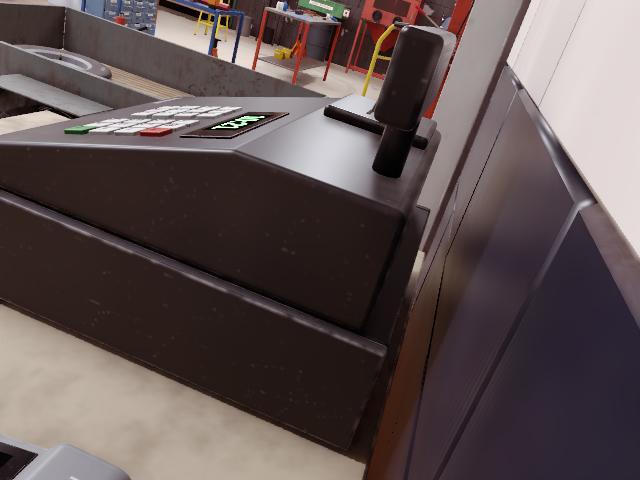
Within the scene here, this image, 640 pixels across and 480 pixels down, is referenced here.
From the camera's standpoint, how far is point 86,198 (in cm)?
42.9

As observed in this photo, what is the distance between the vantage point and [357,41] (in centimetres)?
960.0

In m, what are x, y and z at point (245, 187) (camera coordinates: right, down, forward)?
(-0.052, -0.037, 0.388)

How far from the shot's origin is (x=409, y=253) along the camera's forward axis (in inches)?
22.20

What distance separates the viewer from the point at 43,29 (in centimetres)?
323.9

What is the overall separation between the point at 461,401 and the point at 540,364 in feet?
0.316

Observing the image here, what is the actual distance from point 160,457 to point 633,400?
0.350 meters

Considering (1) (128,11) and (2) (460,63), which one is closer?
(2) (460,63)

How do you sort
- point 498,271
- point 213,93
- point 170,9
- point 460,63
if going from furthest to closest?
point 170,9, point 213,93, point 460,63, point 498,271

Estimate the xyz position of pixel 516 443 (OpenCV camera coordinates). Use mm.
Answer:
(56, 58, 156)

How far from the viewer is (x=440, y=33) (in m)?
0.342

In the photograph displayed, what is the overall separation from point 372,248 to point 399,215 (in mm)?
30

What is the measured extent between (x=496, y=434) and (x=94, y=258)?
1.140ft

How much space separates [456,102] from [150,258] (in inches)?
30.78

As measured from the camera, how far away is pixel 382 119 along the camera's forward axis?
345 mm

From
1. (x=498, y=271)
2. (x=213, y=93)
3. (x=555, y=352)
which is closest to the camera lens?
(x=555, y=352)

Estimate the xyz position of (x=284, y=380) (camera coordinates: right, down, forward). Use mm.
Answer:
(-27, 107, 422)

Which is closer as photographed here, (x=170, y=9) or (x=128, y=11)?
(x=128, y=11)

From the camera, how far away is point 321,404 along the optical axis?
0.420 m

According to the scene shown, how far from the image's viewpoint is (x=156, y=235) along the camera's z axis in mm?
423

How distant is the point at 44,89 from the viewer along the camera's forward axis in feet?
6.981

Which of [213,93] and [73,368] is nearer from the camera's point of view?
[73,368]

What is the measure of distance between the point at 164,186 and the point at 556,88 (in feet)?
0.885
